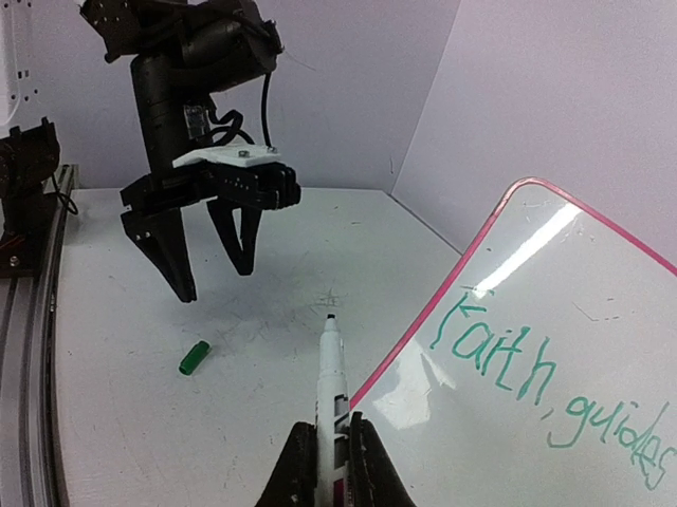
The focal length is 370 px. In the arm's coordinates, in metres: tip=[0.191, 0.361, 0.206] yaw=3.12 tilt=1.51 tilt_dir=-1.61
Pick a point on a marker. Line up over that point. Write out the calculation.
Marker: pixel (331, 370)
Spot straight below the gripper: below the image
Offset right in the image ≈ -0.003 m
Offset up in the image ≈ 0.020 m
Image right, in the arm's axes = (cos(yaw), sin(yaw)) = (cos(3.12), sin(3.12)) = (-1.000, 0.022)
Image up, in the arm's axes = (-sin(yaw), cos(yaw)) = (-0.022, -1.000)
Move = offset right · image right + offset up · image up = -0.003 · (-1.000, 0.022) + 0.020 · (-0.022, -1.000) = (0.003, -0.020) m
New position = tip + move = (0.191, 0.361) + (0.003, -0.020) = (0.194, 0.341) m
Length of the move = √(0.003² + (-0.020)²) = 0.02022 m
Lined up before the move (within 0.02 m)? 0.02022 ≥ 0.02, so no
